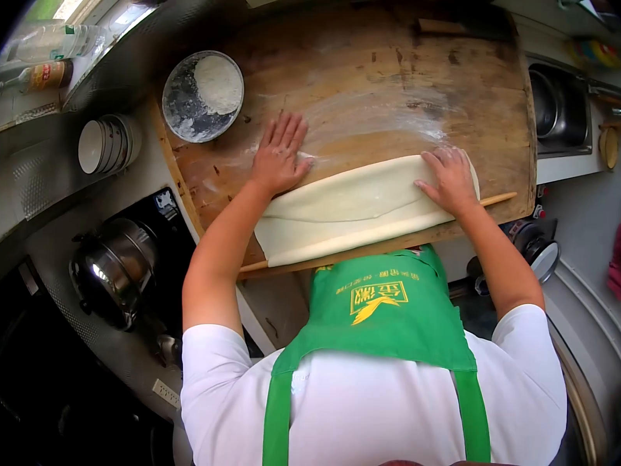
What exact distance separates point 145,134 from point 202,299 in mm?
541

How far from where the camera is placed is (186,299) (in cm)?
32.2

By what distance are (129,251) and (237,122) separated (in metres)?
0.463

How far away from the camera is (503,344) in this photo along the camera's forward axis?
7.69 inches

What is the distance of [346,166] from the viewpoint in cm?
49.9

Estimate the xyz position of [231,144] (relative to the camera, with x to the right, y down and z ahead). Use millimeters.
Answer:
(-178, -198, 494)

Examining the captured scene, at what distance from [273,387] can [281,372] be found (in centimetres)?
2.1

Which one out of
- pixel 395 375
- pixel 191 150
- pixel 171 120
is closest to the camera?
pixel 395 375

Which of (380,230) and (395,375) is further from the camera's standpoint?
(380,230)

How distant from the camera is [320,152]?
1.587 feet

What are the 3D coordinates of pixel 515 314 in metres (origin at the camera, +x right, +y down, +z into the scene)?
(0.275, 0.112, 0.221)

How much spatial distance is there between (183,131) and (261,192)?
0.731ft

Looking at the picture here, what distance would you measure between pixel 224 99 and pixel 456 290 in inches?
62.11

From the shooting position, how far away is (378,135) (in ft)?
1.502

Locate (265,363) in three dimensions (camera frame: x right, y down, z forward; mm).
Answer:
(-57, 164, 266)

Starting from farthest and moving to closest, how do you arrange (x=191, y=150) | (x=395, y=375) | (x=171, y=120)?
(x=191, y=150) > (x=171, y=120) > (x=395, y=375)

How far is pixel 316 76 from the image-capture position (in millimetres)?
409

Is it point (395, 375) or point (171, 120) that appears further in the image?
point (171, 120)

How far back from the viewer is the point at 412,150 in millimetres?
460

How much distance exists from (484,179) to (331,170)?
0.395m

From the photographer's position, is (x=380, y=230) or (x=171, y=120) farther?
(x=380, y=230)

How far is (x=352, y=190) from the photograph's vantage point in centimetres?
52.3

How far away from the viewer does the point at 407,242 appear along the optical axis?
0.570 m
